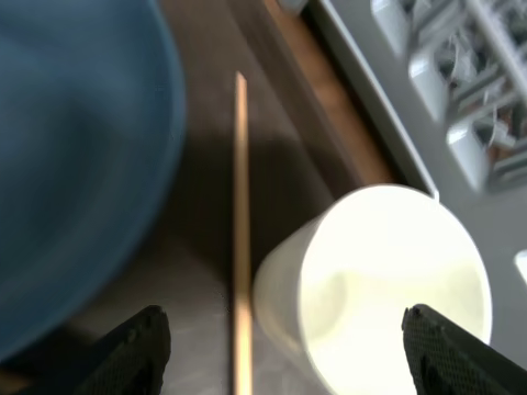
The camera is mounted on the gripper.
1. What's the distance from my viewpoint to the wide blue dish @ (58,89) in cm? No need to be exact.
17 centimetres
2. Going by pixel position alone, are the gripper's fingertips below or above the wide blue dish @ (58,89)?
Below
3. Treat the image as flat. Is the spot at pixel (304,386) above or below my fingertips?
Below
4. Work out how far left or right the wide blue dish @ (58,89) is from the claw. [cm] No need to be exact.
Left by 11 centimetres
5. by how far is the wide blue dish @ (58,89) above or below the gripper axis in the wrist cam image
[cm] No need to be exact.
Up by 4 centimetres
